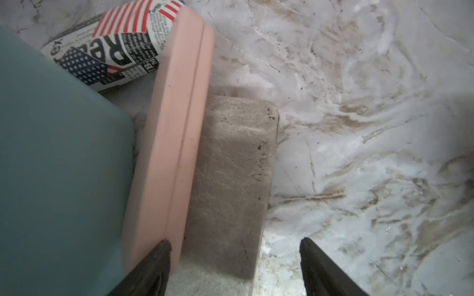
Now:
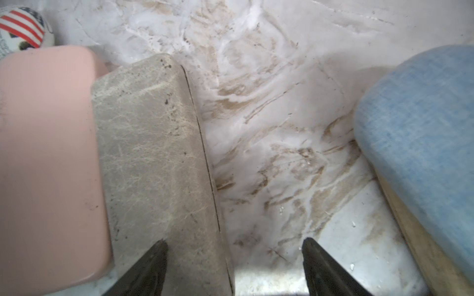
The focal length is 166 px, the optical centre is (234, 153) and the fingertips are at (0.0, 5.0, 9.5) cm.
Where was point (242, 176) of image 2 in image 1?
[353, 191]
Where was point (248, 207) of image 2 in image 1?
[356, 220]
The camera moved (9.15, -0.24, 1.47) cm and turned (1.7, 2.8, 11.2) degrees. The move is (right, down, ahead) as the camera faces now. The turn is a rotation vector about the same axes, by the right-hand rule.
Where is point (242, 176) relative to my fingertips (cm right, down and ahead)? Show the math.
Match in image 1: (353, 191)
Lens distortion: small
Corrected for the turn = (353, 191) rotated by (-1.7, -2.8, -11.2) degrees = (347, 172)
Shift in x = 347 - 242 = 105 px
Pixels from centre = 347 - 234 = 113 px
Depth = (focal length * move right - pixels from centre * move ahead) / shift = (166 * 9.15 - 113 * 1.47) / 105 = (1518.9 - 166.11) / 105 = 1352.79 / 105 = 12.9 cm
Right of the camera = (x - centre x) * depth / focal length = (242 - 234) * 12.9 / 166 = 0.6 cm
Down from the camera = (y - centre y) * depth / focal length = (176 - 153) * 12.9 / 166 = 1.8 cm
From the fingertips = (right, down, depth) - fingertips = (0.6, 1.8, 12.9) - (0.0, 5.0, 9.5) = (0.6, -3.2, 3.4) cm
Between the fingers? no
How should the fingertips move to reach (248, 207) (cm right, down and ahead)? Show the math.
Match in image 1: (356, 220)
Lens distortion: small
Corrected for the turn = (356, 220) rotated by (-1.7, -2.8, -11.2) degrees = (356, 200)
Shift in x = 356 - 248 = 108 px
Pixels from centre = 356 - 234 = 122 px
Depth = (focal length * move right - pixels from centre * move ahead) / shift = (166 * 9.15 - 122 * 1.47) / 108 = (1518.9 - 179.34) / 108 = 1339.56 / 108 = 12.4 cm
Right of the camera ~ 1.1 cm
Down from the camera ~ 3.7 cm
From the fingertips = (right, down, depth) - fingertips = (1.1, 3.7, 12.4) - (0.0, 5.0, 9.5) = (1.1, -1.3, 2.9) cm
Between the fingers? no
